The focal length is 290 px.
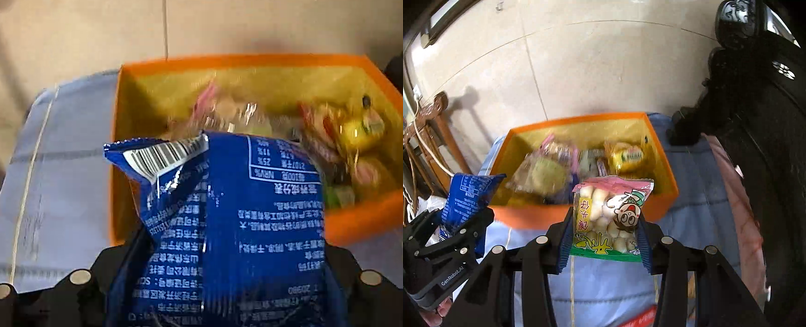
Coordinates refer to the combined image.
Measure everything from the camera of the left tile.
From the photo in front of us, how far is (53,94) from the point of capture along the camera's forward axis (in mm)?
453

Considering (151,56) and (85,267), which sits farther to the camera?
(151,56)

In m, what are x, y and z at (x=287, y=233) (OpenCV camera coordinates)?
(0.029, 0.024, 0.093)

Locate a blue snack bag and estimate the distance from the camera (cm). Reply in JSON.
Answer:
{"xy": [224, 244], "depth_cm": 9.1}

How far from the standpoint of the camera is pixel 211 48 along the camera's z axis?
1.421 feet

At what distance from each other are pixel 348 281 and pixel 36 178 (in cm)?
39.7

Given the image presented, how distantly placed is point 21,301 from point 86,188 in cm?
29.4

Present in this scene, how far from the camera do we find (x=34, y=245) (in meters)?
0.30

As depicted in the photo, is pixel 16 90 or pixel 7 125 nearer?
pixel 16 90

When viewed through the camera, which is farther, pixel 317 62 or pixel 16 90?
pixel 16 90

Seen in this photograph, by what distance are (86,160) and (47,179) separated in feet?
0.21

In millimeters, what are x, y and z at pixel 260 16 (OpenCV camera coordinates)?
(88, -224, 390)

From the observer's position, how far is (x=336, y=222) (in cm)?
22.4

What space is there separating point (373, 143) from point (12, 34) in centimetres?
56.2

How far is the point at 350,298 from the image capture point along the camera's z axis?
70mm

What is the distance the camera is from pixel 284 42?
0.43m

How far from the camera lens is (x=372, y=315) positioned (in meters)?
0.06

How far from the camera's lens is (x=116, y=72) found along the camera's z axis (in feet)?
1.49

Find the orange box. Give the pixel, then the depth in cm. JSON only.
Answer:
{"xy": [373, 222], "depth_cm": 25.6}
